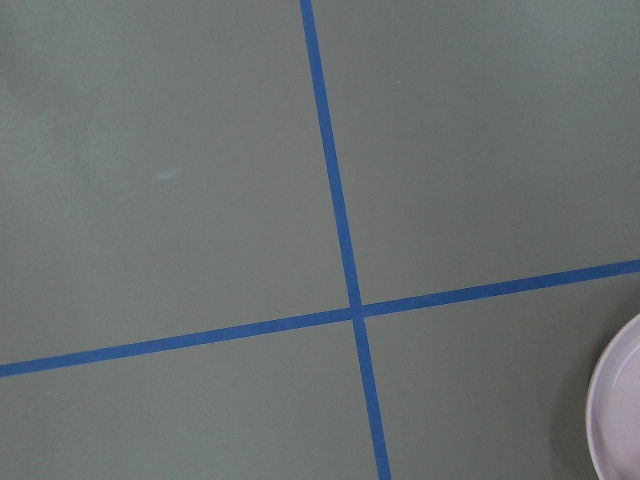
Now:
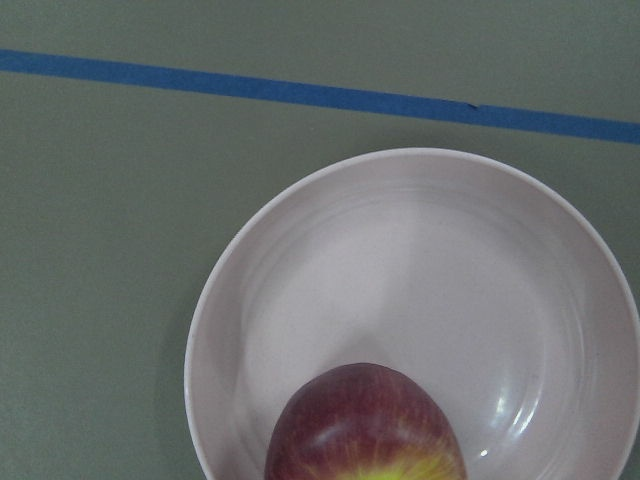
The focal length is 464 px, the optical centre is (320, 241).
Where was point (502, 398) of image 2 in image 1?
out of view
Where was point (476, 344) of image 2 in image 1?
out of view
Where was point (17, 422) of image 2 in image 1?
out of view
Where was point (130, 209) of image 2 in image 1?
[505, 369]
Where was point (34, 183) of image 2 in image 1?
[446, 369]
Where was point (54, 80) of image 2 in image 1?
[441, 307]
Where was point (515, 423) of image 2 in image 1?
out of view
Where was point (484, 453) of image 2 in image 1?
out of view
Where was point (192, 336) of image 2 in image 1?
[591, 435]
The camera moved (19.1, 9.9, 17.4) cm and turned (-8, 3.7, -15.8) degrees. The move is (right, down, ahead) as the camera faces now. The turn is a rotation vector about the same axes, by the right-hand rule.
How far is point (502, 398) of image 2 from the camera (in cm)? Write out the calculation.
In image 1: out of view, so can't triangulate
Estimated depth ≈ 22.0 cm
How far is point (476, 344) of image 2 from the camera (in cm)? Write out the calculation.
In image 1: out of view, so can't triangulate
Estimated depth ≈ 22.0 cm
